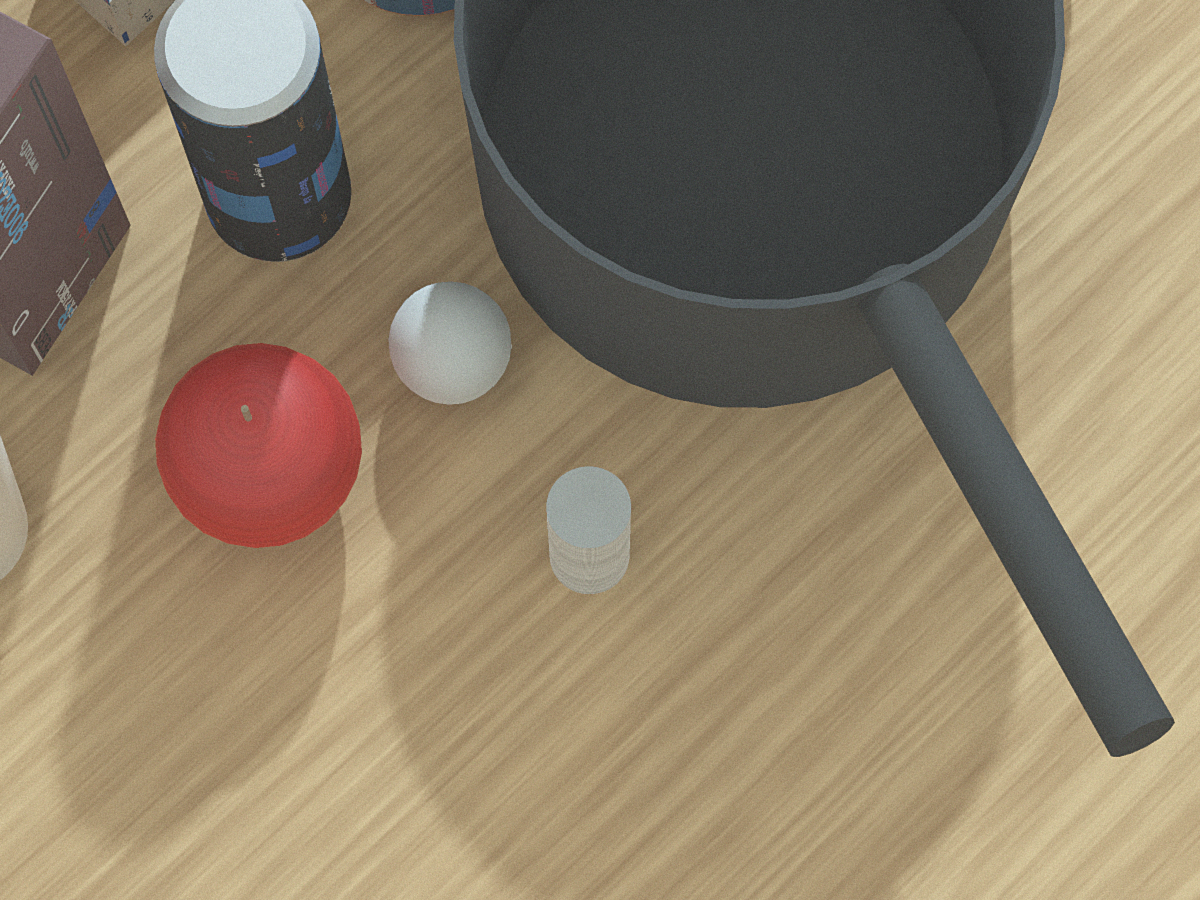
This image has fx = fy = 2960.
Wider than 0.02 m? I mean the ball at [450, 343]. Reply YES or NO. YES
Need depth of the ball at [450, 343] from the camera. 1.014 m
